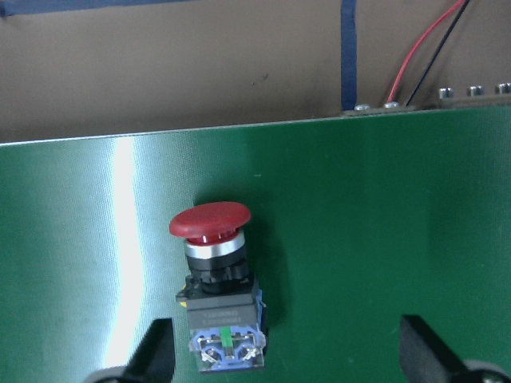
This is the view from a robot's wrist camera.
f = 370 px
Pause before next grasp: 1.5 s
Prompt: whats the distance to the red-capped button near <215, 279> from the gripper fingers
Use a full sentence.
Response: Distance from the claw tips to the red-capped button near <215, 279> is estimated at 0.038 meters.

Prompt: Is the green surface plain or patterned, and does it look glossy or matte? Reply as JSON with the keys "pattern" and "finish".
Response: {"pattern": "plain", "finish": "glossy"}

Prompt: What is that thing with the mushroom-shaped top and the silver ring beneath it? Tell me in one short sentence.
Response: It is a push button switch, like those used for emergency stops.

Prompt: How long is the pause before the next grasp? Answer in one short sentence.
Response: The pause before the next grasp is 1.5 s.

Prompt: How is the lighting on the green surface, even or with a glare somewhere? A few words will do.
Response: Bright streak of glare on left

